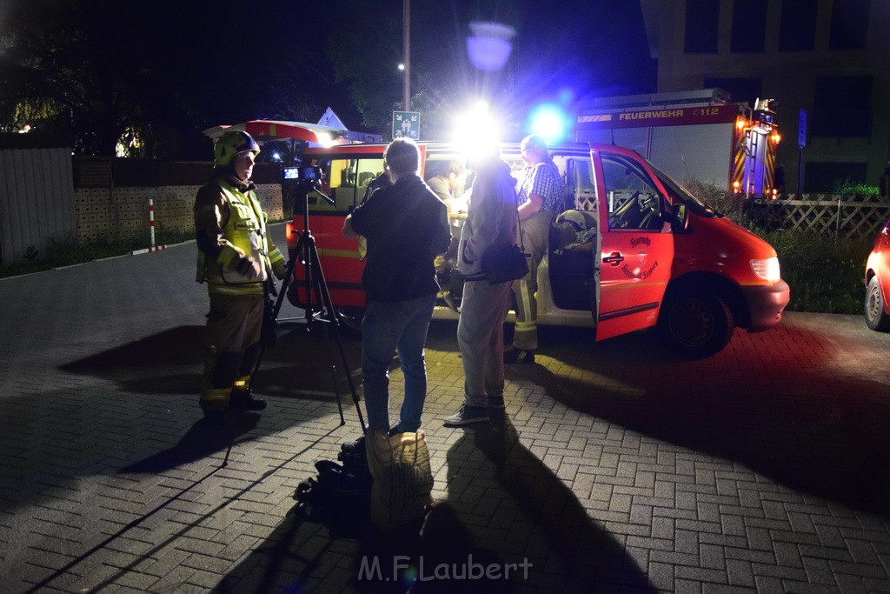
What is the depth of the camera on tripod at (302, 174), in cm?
563.7
